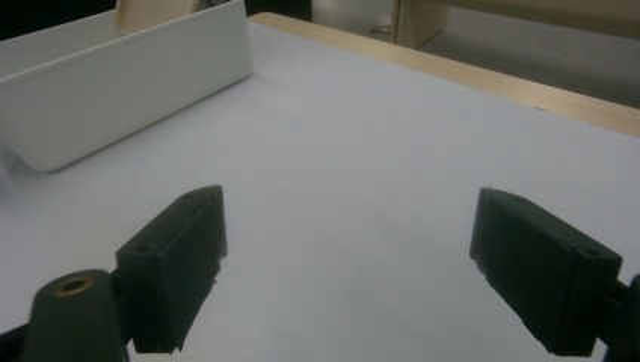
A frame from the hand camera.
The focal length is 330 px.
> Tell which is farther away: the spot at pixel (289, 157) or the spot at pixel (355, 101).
spot at pixel (355, 101)
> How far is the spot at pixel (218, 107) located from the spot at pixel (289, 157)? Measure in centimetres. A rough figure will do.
13
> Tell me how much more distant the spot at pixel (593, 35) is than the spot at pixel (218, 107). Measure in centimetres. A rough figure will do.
155
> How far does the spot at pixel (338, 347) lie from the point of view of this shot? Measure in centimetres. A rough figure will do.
19
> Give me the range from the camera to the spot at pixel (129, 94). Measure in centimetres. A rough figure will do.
33
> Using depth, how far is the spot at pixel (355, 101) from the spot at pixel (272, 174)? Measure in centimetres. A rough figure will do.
14
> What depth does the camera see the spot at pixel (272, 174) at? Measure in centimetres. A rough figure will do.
30
